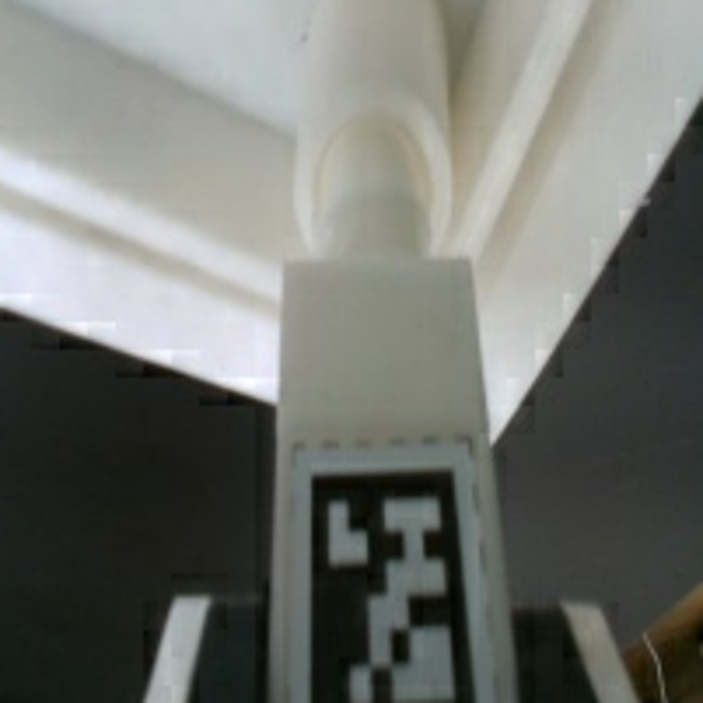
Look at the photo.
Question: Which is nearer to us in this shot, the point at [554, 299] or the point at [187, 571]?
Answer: The point at [554, 299].

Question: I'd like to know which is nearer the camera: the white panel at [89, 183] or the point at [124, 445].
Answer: The white panel at [89, 183].

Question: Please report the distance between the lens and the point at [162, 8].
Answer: 127 mm.

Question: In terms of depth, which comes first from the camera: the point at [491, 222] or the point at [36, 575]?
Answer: The point at [491, 222].

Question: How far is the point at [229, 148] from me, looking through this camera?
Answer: 136 mm.

